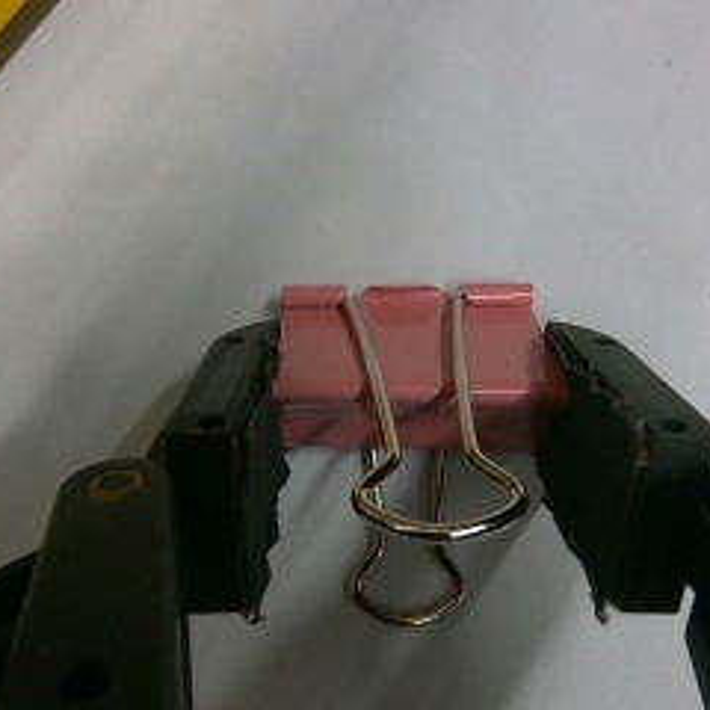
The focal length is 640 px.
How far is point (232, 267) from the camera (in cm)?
11.5
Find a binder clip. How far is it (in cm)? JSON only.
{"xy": [418, 368], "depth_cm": 8.6}
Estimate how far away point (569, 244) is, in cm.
11.6
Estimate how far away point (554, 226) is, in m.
0.117
